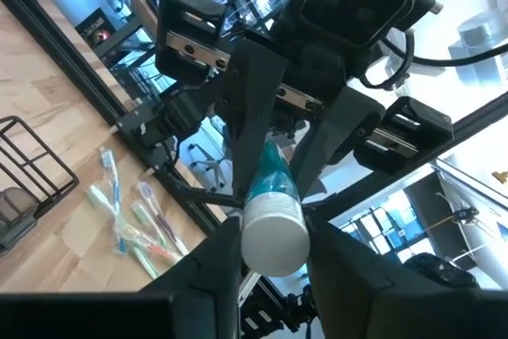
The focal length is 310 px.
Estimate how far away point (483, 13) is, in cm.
247.9
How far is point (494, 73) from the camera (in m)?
2.434
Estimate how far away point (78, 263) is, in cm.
34.9
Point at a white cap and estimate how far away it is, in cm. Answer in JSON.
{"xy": [275, 244], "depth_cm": 9.5}
